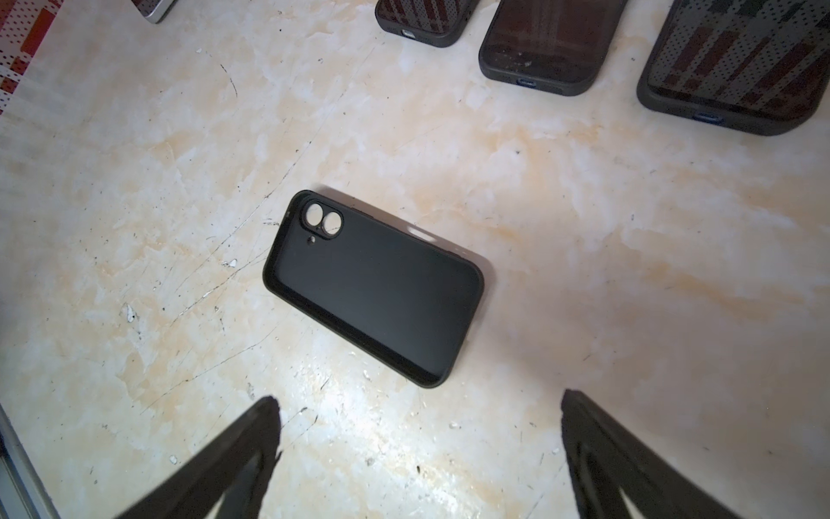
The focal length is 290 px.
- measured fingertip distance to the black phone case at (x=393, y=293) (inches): 3.9
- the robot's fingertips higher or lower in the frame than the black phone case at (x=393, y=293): lower
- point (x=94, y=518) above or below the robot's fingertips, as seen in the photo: below
